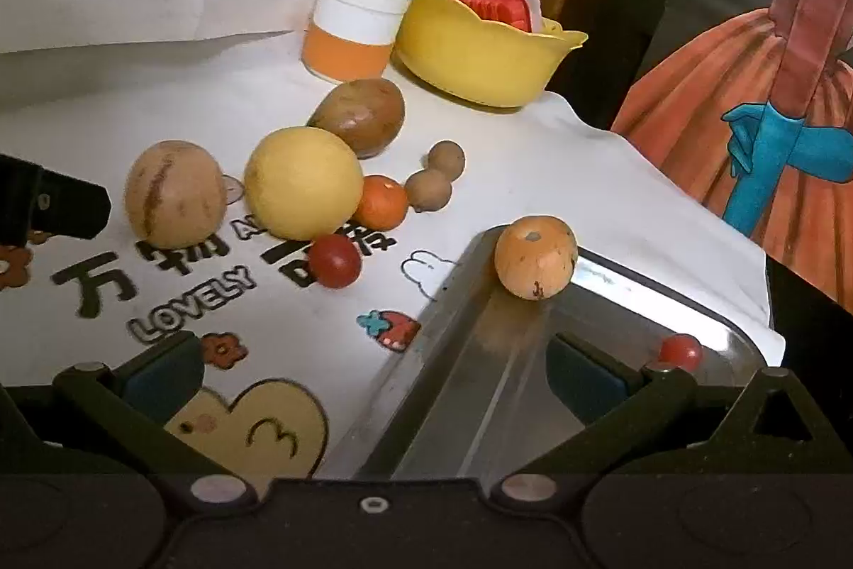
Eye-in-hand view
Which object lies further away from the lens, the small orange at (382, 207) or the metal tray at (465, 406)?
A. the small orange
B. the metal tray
A.
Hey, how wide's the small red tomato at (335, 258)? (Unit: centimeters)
2.4 centimeters
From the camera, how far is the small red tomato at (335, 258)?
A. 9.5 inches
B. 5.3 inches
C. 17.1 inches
A.
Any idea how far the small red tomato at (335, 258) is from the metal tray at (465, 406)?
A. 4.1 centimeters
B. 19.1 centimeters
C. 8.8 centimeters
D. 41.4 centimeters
C.
